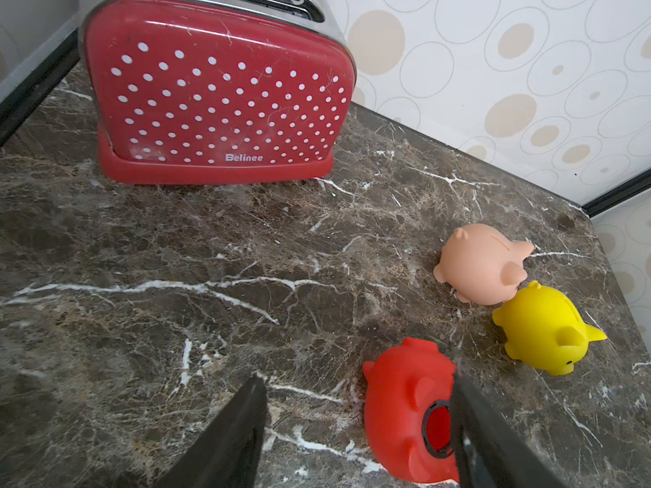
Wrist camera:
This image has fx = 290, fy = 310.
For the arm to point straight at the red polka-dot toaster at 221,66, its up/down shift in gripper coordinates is 9.4 centimetres up.
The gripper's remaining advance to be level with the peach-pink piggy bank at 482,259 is 27.7 centimetres.
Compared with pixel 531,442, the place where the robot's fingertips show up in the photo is higher.
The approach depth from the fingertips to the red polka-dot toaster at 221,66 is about 22.2 centimetres.
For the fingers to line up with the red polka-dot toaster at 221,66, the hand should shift 11.7 centimetres to the left.
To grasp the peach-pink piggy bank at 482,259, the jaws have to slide right.
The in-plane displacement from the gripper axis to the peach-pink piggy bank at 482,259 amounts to 17.5 centimetres to the right and 12.6 centimetres down.
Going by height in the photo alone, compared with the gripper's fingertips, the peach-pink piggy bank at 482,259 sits higher.
